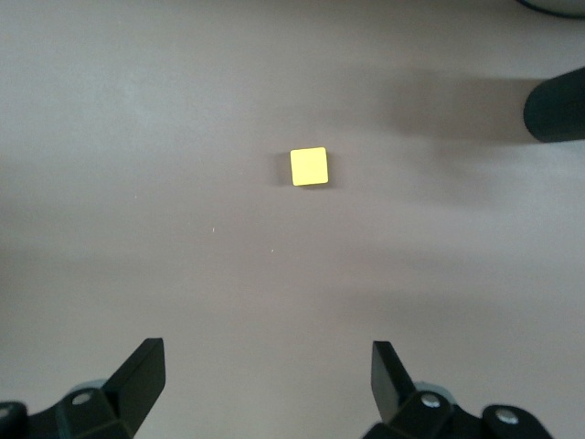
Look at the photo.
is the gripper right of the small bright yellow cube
no
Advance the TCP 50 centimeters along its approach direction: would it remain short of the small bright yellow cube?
no
